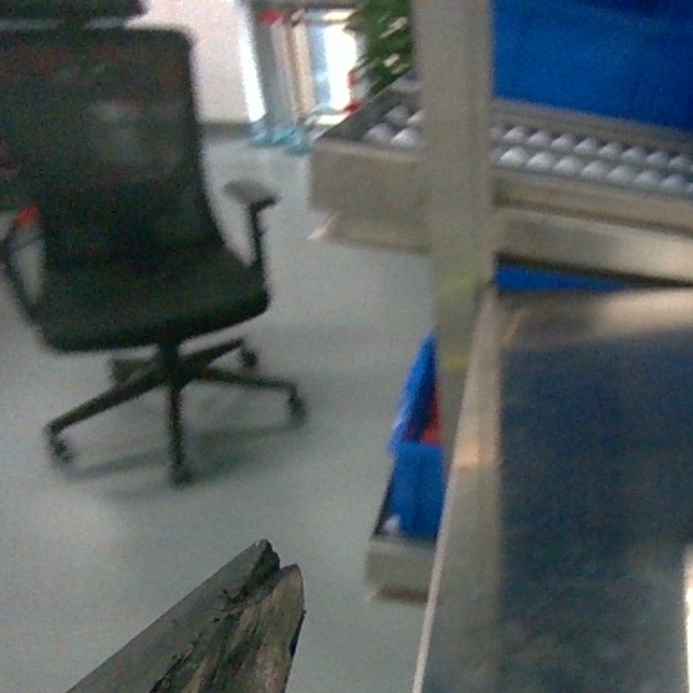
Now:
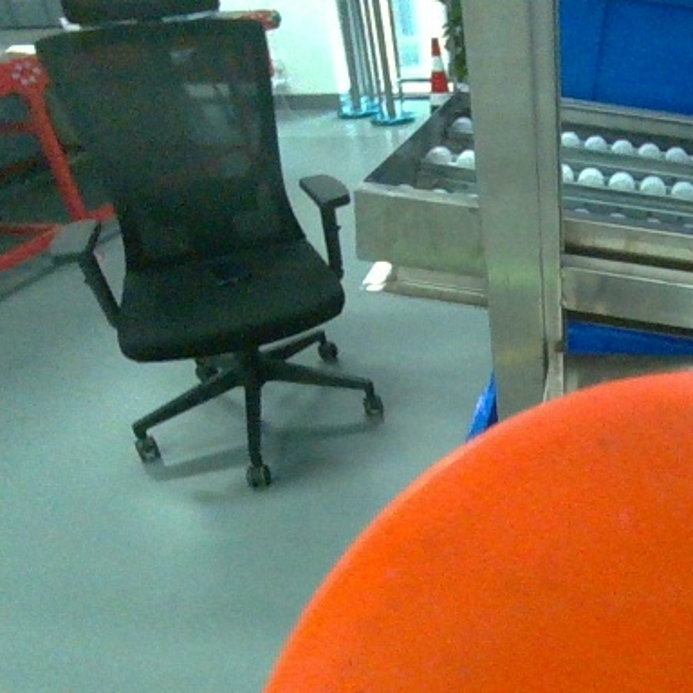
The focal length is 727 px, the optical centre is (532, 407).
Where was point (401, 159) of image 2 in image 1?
[342, 134]
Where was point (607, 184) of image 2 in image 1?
[525, 165]
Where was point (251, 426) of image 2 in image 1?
[173, 426]
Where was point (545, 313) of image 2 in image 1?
[479, 255]
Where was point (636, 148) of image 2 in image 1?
[550, 141]
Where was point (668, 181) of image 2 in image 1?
[579, 164]
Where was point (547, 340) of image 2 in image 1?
[479, 281]
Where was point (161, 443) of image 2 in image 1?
[76, 445]
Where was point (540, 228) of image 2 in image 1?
[475, 177]
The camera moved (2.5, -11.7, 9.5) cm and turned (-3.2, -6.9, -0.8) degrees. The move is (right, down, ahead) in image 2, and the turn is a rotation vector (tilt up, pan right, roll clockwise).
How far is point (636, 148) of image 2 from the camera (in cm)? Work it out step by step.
In image 1: (550, 141)
Lens distortion: small
Corrected for the turn = (550, 141) rotated by (3.2, 6.9, 0.8) degrees = (644, 92)
Parallax in y = 92 - 148 = -56 px
Pixels from centre = 92 - 407 = -315 px
Depth = (focal length × move down - pixels from centre × move ahead) / parallax = (727 × (-11.7) - (-315) × 9.5) / (-56) = (-8505.9 - (-2992.5)) / (-56) = -5513.4 / (-56) = 98.5 cm
